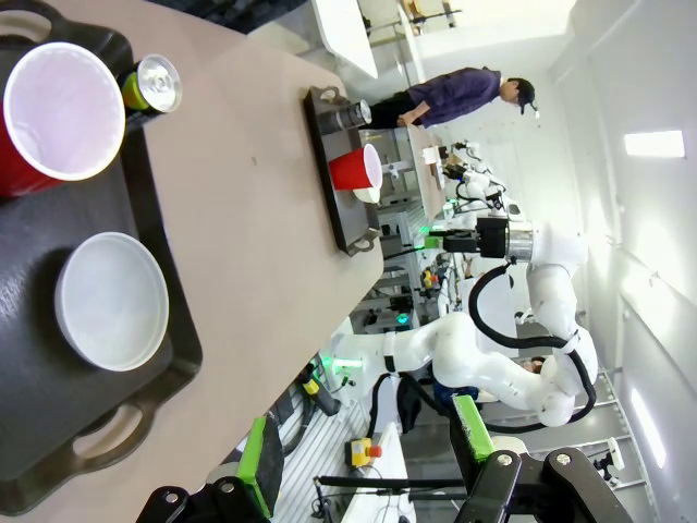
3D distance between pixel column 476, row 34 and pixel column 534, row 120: 1.2 meters
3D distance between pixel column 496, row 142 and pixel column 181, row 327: 4.7 meters
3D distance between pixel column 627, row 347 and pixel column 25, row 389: 4.5 meters
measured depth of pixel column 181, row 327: 0.4 meters
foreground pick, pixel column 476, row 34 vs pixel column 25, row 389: Pixel column 25, row 389
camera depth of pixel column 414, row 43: 3.8 meters
